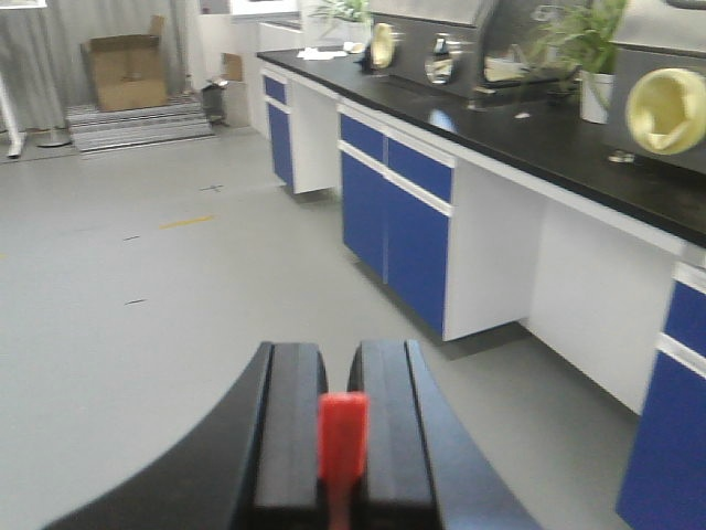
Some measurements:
From the red spoon seen at (343,436) to the spot at (332,359) it is 5.5 ft.
In the real scene, the spot at (557,194) and the spot at (293,93) are separated by 5.7 ft, point to point.
The red spoon seen at (343,436) appears at a camera distance of 0.3 ft.
The depth gap between the spot at (246,508) and the farther spot at (293,93) is 8.3 ft.
The spot at (644,474) sits 3.6 ft from the camera.
The distance from the spot at (644,474) to the spot at (212,340) is 4.2 ft.
